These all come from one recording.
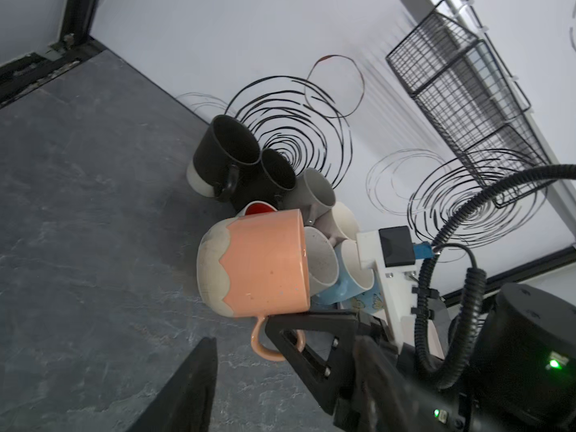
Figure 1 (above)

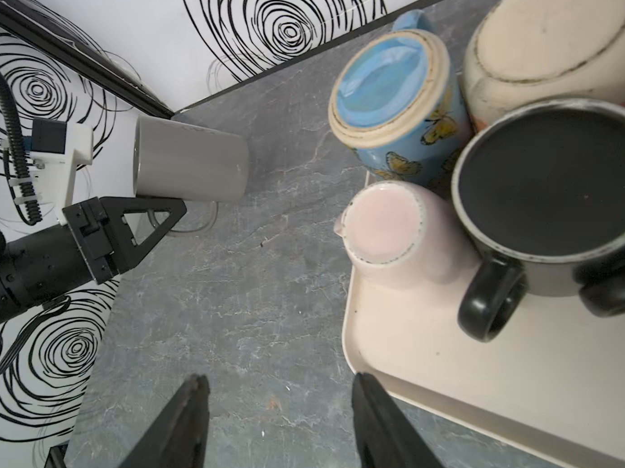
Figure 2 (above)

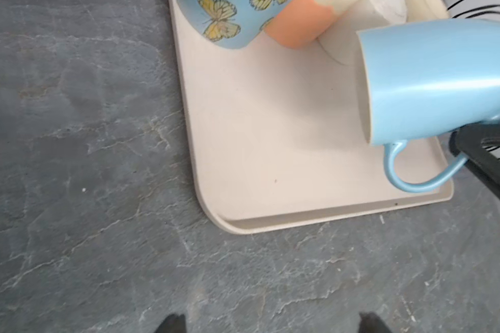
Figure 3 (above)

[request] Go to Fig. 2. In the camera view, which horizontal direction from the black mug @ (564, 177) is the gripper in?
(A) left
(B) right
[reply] A
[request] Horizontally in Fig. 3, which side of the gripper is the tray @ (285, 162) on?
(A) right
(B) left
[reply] A
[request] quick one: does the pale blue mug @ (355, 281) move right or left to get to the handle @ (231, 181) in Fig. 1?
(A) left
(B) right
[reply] A
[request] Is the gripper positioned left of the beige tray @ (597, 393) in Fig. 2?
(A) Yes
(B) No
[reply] A
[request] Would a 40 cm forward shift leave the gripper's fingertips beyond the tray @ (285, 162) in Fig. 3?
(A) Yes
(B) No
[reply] A
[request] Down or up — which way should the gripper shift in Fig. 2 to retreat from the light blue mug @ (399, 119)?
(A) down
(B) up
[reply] A
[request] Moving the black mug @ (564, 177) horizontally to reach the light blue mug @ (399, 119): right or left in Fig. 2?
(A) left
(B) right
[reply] A
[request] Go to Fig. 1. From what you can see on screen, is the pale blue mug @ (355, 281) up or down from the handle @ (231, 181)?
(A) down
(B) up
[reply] A
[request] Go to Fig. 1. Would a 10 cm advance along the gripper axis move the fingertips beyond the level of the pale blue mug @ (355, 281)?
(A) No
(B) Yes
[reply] A
